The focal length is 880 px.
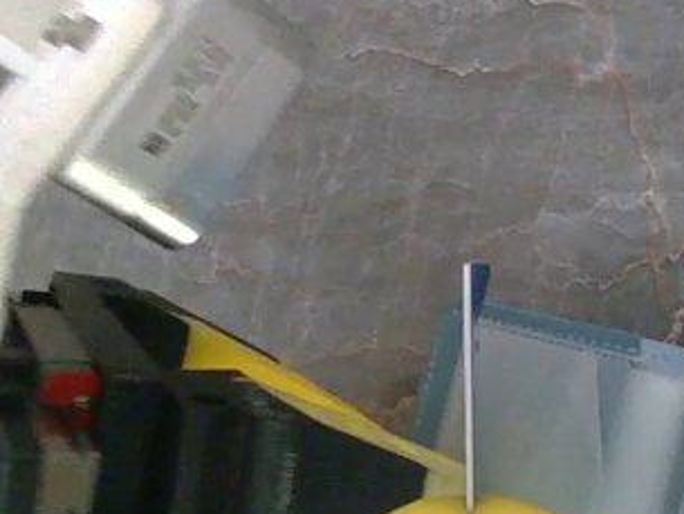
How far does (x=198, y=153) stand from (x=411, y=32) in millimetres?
135

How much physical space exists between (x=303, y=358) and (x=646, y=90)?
0.404ft

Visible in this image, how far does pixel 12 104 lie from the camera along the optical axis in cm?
14.1

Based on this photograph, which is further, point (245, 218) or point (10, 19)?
point (245, 218)

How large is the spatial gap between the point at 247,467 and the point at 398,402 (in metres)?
0.09

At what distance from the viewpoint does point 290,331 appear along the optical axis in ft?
0.87

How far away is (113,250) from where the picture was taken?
1.173 ft

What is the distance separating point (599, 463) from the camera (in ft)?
0.58

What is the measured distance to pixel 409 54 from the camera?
25.6cm

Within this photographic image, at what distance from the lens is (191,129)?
13.9cm

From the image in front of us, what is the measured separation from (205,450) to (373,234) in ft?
0.38

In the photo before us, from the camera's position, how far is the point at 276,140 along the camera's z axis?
11.60 inches

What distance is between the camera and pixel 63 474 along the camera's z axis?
0.13 metres

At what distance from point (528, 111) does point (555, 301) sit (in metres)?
0.05

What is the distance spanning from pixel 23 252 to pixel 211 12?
1.016 ft

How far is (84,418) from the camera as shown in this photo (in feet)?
0.46

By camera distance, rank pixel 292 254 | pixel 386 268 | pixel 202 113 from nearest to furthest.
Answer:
pixel 202 113
pixel 386 268
pixel 292 254

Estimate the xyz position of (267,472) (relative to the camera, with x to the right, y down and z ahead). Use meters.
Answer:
(-0.011, 0.034, 0.143)

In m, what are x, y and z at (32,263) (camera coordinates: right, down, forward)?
(-0.134, 0.002, 0.410)

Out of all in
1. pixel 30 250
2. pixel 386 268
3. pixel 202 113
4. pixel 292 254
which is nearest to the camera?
pixel 202 113

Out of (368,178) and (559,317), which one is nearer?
(559,317)

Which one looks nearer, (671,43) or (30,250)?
(671,43)

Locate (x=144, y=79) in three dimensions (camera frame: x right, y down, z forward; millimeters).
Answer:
(-29, -26, 134)
